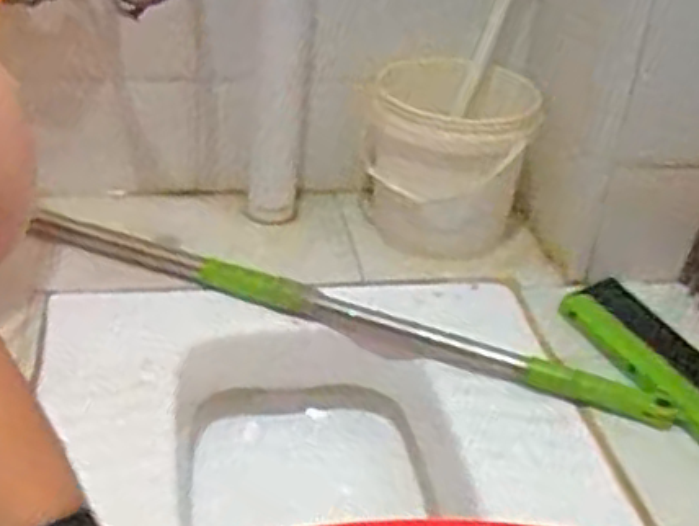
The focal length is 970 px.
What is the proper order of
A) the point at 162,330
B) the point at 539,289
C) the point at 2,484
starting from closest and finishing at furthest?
the point at 2,484
the point at 162,330
the point at 539,289

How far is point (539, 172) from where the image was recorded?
39.59 inches

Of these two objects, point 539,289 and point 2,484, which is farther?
point 539,289

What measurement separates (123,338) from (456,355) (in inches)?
11.03

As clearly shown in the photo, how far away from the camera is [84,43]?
899 mm

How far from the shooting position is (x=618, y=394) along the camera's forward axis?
0.784 meters

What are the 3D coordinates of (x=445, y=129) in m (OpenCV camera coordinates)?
(0.085, -0.118, 0.860)

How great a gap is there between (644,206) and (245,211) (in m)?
0.388

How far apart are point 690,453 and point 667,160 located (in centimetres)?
29.3

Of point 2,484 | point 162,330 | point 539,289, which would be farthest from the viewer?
point 539,289

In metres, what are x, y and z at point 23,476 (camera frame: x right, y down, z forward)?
(-0.103, 0.067, 0.304)

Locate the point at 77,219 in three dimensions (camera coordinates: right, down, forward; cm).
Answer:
(-25.3, -4.0, 88.9)

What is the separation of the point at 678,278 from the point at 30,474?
765 mm

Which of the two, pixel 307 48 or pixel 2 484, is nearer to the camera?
pixel 2 484

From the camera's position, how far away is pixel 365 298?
85.8 cm

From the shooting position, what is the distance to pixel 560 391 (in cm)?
79.0

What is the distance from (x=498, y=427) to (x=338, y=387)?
0.138 m

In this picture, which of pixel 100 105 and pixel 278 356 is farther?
pixel 100 105

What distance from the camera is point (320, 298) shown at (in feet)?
2.760

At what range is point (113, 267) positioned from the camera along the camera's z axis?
2.843ft

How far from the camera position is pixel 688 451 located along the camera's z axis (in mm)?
750

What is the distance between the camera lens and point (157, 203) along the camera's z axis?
3.127 feet

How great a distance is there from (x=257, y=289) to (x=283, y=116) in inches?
8.82
